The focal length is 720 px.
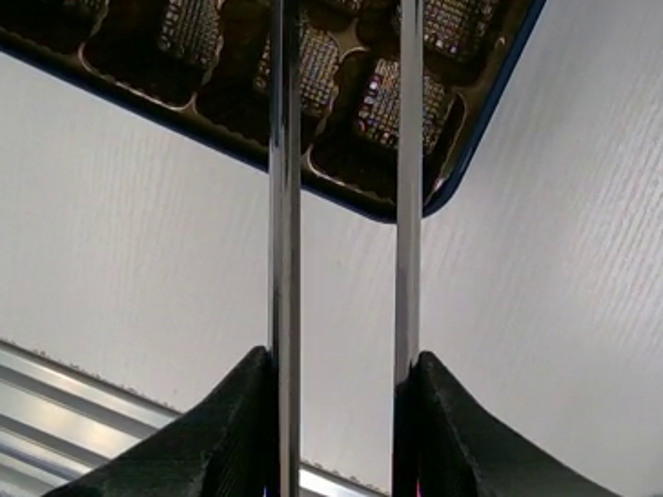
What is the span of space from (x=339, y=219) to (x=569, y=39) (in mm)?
111

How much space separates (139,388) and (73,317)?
4.6cm

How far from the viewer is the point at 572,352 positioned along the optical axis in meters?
0.289

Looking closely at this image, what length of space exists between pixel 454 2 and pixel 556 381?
15.7 centimetres

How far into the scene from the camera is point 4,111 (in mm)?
318

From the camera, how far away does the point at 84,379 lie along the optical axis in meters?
0.355

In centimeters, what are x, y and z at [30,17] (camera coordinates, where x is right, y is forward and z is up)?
(-10.9, 26.3, 8.3)

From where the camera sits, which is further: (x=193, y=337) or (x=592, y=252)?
(x=193, y=337)

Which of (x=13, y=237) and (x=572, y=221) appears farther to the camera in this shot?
(x=13, y=237)

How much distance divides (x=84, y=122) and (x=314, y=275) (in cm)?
11.8

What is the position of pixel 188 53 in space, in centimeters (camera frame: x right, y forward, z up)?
(-5.5, 28.1, 7.5)

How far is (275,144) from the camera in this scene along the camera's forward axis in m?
0.153

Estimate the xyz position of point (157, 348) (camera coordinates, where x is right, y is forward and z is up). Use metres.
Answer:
(-0.082, 0.339, -0.048)

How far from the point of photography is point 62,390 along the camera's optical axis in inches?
14.21

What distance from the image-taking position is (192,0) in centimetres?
27.5

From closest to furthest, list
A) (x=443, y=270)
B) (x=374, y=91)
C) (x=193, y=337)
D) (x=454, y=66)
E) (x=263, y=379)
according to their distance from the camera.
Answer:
(x=263, y=379) < (x=454, y=66) < (x=374, y=91) < (x=443, y=270) < (x=193, y=337)

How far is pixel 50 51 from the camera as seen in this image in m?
0.246

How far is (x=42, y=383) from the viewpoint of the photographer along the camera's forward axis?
1.190ft

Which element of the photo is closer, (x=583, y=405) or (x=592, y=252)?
(x=592, y=252)

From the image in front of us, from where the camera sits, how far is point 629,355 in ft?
0.932

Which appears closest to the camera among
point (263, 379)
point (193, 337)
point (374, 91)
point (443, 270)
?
point (263, 379)

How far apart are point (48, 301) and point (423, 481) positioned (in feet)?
0.927

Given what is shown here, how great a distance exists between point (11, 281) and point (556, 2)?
0.272 meters
